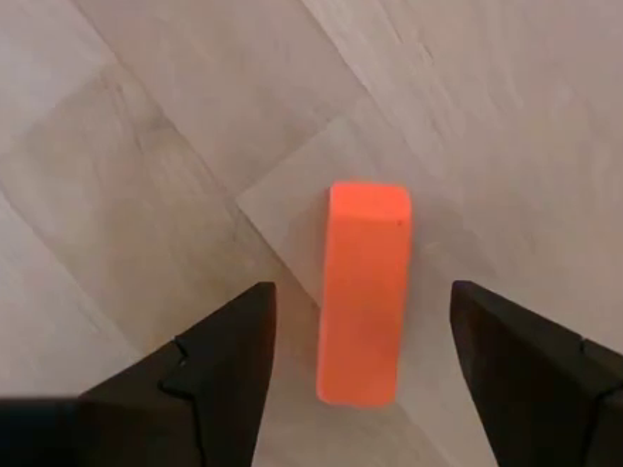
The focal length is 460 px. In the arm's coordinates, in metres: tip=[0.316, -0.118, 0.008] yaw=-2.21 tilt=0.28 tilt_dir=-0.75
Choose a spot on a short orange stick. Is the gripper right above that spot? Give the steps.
Short orange stick: at (366, 293)
Spot straight below the gripper: (366, 296)
Error right in the image ≈ 0.000 m
Error up in the image ≈ 0.001 m
Image right, in the arm's axes = (cos(yaw), sin(yaw)) = (cos(-2.21), sin(-2.21)) = (-0.597, -0.803)
Image up, in the arm's axes = (-sin(yaw), cos(yaw)) = (0.803, -0.597)
Move = error right * image right + error up * image up = 0.000 * (-0.597, -0.803) + 0.001 * (0.803, -0.597) = (0.001, -0.001) m
Goal = tip + move = (0.316, -0.118) + (0.001, -0.001) = (0.317, -0.119) m
Length of the move = sqrt(0.001^2 + (-0.001)^2) = 0.001 m
Lined up (within 0.02 m)? 0.001 < 0.02, so yes
